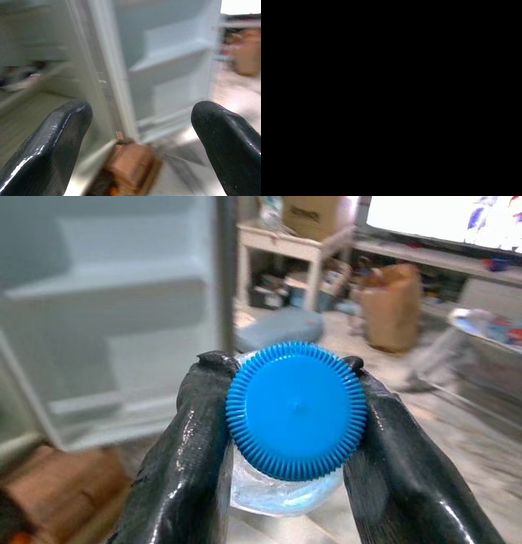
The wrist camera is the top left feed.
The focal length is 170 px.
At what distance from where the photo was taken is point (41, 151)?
5.7cm

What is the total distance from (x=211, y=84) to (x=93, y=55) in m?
0.452

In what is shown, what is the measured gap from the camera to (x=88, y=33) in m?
0.469

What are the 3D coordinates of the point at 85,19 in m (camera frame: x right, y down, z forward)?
(-0.125, -0.215, 0.445)

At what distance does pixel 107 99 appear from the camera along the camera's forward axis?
619 millimetres

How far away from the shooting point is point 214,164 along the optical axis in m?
0.080

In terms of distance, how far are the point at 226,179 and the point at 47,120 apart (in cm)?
8.1

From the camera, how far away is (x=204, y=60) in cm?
60.2

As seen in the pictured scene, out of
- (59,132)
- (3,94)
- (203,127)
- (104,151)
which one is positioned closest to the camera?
(59,132)

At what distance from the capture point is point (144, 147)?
0.788 meters

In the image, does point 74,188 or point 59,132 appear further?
point 74,188

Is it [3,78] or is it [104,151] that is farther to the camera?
[104,151]

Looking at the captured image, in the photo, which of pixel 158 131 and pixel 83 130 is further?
pixel 158 131

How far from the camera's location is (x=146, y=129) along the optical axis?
2.175ft

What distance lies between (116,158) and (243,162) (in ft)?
2.463

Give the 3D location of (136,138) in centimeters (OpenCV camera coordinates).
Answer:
(2.0, 15.8, 66.0)

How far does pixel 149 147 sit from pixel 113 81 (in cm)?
43.0

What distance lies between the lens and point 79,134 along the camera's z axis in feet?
0.275

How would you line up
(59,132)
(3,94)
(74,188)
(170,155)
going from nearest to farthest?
1. (59,132)
2. (3,94)
3. (74,188)
4. (170,155)

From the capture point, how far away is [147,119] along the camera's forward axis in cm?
63.0

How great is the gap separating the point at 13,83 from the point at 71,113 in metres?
0.416

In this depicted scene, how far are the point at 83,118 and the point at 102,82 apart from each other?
494mm

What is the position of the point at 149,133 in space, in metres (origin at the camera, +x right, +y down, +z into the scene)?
(0.074, 0.143, 0.691)
